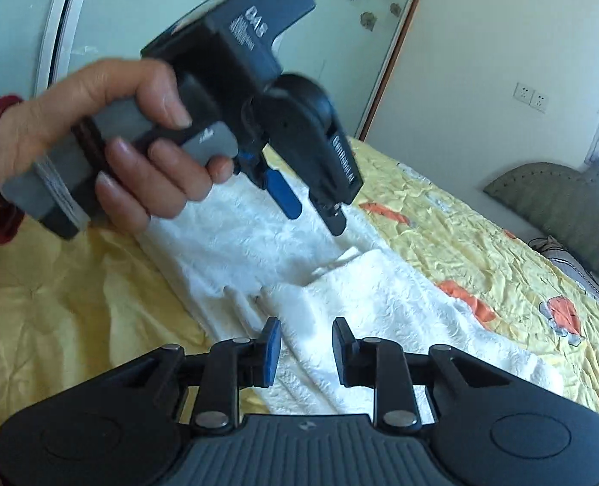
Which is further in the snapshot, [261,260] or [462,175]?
[462,175]

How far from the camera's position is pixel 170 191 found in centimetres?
15.0

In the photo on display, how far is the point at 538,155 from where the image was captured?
1130 millimetres

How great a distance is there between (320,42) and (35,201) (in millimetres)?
1336

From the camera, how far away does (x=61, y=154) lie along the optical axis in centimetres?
10.5

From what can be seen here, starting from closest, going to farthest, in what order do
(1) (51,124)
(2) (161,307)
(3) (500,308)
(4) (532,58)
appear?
(1) (51,124), (2) (161,307), (3) (500,308), (4) (532,58)

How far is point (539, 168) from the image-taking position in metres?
1.12

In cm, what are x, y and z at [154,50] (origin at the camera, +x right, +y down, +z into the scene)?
(-6.9, -9.1, 12.0)

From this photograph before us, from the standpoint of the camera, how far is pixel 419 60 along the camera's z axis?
4.643 ft

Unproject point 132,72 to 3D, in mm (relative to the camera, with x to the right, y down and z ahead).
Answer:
(-73, -74, 111)

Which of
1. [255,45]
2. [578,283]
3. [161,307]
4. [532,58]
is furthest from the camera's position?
[532,58]

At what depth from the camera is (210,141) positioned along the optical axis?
0.17 m

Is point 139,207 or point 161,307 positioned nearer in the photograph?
point 139,207

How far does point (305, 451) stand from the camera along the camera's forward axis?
0.05 meters

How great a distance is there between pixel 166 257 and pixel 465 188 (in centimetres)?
153.4

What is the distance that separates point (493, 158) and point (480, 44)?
1.964 ft

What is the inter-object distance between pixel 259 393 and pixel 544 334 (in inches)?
15.08

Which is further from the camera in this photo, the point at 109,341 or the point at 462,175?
the point at 462,175

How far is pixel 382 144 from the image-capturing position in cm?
166.9

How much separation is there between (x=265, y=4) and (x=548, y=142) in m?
1.54

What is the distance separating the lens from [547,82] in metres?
1.02

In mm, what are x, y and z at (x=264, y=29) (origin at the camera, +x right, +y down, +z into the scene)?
(-17, -102, 129)
